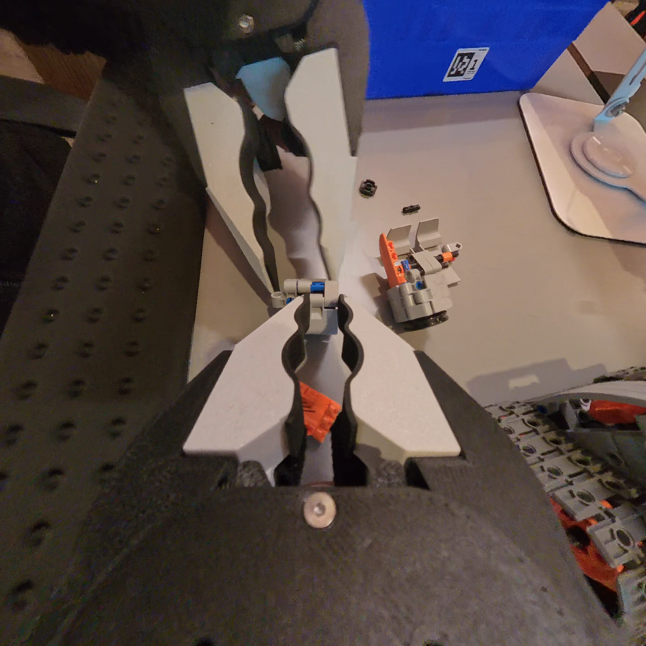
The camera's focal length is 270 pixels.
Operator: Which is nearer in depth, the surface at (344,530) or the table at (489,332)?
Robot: the surface at (344,530)
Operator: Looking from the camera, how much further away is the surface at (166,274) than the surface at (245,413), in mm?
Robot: ~108 millimetres
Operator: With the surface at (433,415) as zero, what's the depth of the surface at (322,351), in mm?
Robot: ~121 millimetres
